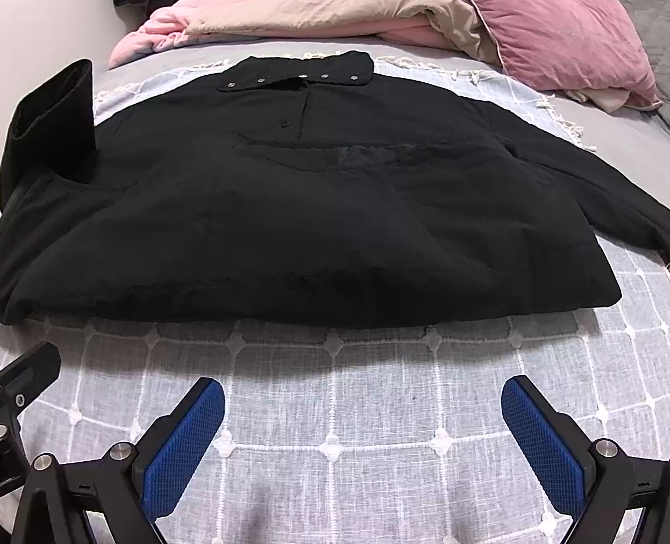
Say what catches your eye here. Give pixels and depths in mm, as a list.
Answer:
- dusty pink pillow [556,30]: 533 mm

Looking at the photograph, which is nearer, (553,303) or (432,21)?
(553,303)

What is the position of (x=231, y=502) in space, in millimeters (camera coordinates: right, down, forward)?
(-68, 142, 166)

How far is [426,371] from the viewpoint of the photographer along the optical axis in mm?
221

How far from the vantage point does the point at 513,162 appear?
250 millimetres

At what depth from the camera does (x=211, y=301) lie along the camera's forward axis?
0.677ft

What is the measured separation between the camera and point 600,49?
20.63 inches

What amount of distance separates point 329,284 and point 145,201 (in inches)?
5.97

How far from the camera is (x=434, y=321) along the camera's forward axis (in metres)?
0.220

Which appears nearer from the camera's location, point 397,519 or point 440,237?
point 397,519

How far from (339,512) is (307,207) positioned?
19.0 cm

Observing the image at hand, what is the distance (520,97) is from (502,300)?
58.0cm

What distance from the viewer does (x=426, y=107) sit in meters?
0.425

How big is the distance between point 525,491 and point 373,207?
22.4 cm

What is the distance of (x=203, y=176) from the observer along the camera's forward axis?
0.213m

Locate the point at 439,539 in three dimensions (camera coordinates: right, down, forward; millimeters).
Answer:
(60, 164, 149)

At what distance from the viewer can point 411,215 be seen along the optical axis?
240mm

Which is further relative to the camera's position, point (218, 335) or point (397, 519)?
point (218, 335)
